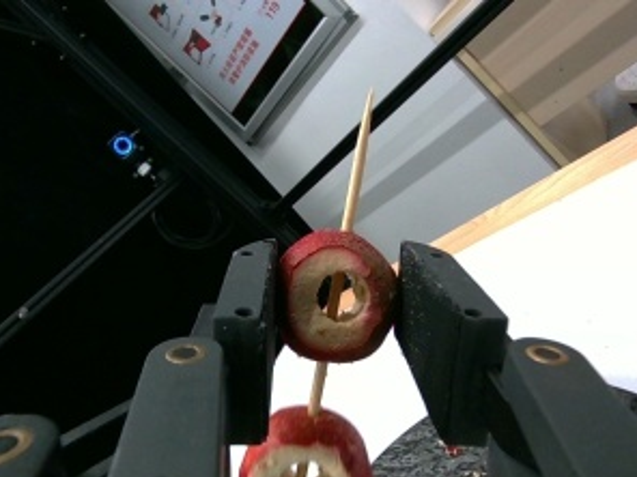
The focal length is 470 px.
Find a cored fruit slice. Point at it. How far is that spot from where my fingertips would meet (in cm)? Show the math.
Where the fingertips would meet: at (336, 293), depth ≈ 11.2 cm
Cored fruit slice: at (330, 252), depth ≈ 10.5 cm
Ahead = object depth - fingertip depth = 10.5 - 11.2 = -0.7 cm
Right of the fingertips ≈ -0.2 cm
Down from the fingertips ≈ -1.0 cm
Distance = √(ahead² + right² + down²) = √((-0.7)² + (-0.2)² + (-1.0)²) = 1.2 cm
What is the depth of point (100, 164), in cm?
153.5
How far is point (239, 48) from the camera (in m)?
1.633
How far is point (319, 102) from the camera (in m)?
1.630
